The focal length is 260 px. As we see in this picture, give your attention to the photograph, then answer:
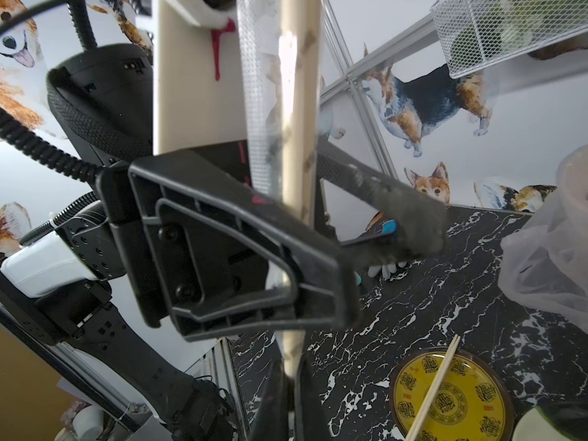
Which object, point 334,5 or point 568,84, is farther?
point 334,5

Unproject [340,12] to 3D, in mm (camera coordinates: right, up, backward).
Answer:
(125, 526, -714)

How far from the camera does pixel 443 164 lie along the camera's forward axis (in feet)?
2.35

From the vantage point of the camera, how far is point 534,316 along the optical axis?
0.40 m

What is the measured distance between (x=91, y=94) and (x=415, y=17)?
66.0 cm

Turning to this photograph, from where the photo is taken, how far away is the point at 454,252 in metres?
0.58

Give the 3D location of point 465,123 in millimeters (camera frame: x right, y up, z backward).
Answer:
(401, 209, -609)

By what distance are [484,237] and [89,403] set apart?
1.08 metres

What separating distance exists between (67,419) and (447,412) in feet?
3.03

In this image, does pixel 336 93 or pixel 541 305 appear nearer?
pixel 541 305

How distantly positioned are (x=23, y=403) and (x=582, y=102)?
53.09 inches

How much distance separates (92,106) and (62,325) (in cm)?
33.0

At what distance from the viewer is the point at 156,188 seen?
0.279ft

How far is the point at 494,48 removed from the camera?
0.37 m

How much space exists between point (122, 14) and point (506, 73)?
31.65 inches

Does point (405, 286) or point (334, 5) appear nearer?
point (405, 286)

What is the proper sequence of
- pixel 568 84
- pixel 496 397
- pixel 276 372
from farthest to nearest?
pixel 568 84
pixel 496 397
pixel 276 372

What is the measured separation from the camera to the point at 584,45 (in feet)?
1.30

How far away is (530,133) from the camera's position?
1.683ft

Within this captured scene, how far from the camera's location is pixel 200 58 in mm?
94

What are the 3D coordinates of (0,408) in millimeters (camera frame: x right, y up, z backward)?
(-741, -443, -646)

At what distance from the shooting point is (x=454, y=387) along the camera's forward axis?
0.37 metres

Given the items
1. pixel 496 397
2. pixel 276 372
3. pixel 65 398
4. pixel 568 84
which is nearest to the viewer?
pixel 276 372
